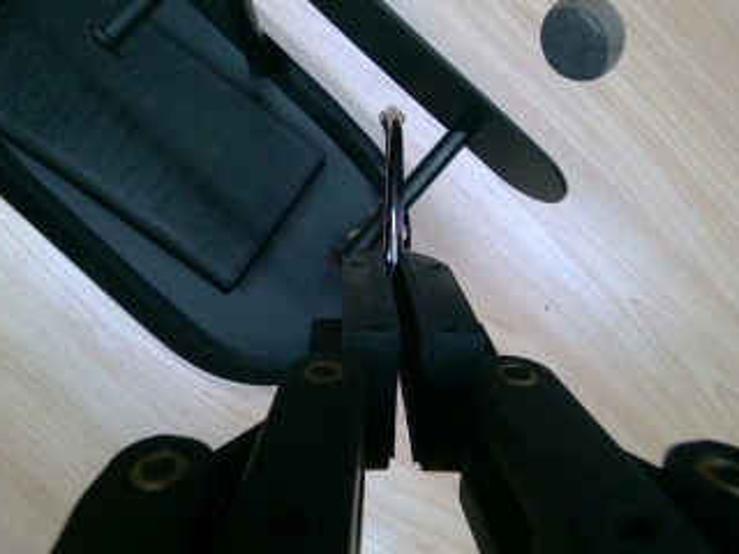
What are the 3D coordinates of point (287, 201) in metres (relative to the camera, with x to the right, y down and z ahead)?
(-0.046, -0.042, 0.280)

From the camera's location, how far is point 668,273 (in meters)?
0.307

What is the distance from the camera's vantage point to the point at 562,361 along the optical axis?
0.306m

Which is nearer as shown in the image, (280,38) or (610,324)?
(280,38)

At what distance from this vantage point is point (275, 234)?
0.287m

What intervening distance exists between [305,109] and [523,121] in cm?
12.5

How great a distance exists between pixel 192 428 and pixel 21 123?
19.6 cm

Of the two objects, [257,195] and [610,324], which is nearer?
[257,195]

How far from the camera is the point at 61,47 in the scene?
0.271m

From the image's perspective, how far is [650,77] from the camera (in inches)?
11.69

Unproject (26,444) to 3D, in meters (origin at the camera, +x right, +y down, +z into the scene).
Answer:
(-0.203, 0.099, 0.287)

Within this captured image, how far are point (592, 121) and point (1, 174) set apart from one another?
1.118 ft

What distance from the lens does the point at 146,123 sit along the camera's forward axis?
27.7 cm

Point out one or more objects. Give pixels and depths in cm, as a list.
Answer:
- wallet (139, 130): 27.6 cm
- round disc (583, 38): 29.3 cm

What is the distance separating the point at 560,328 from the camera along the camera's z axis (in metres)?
0.305

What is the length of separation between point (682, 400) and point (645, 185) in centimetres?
13.4

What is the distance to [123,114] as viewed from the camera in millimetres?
276
